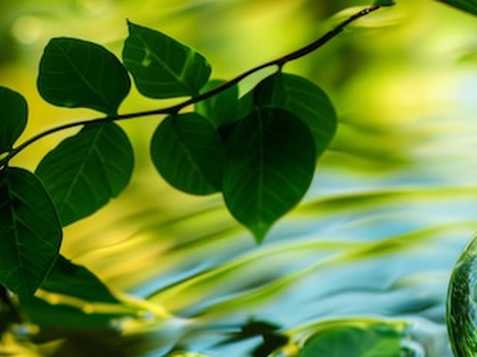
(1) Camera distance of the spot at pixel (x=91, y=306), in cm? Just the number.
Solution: 71.3
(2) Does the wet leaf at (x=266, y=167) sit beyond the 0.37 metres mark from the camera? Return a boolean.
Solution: True
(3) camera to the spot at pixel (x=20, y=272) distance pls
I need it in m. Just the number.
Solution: 0.605
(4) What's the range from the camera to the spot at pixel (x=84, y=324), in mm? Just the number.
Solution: 701
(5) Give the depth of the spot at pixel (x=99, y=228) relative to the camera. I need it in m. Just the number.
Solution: 0.790
